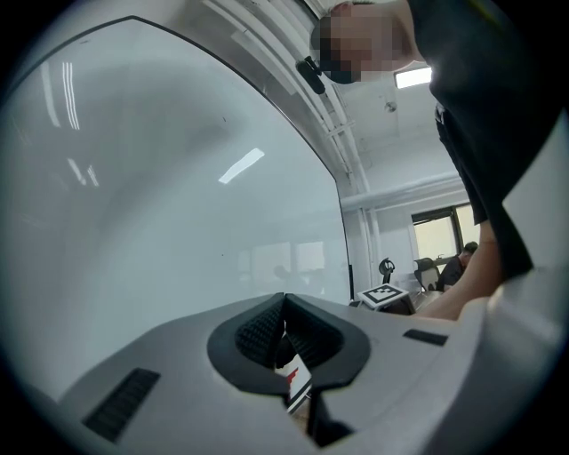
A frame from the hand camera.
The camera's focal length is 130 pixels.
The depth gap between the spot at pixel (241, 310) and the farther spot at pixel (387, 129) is 5.9 ft.
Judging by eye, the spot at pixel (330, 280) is 1.6 ft from the camera.
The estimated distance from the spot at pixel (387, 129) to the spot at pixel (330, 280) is 10.3 ft.
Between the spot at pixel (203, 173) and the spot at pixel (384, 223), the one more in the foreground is the spot at pixel (203, 173).
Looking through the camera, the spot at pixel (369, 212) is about 6.9 ft away.
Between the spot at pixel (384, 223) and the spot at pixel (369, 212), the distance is 1.1 ft.
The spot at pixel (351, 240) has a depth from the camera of 7.7 ft.
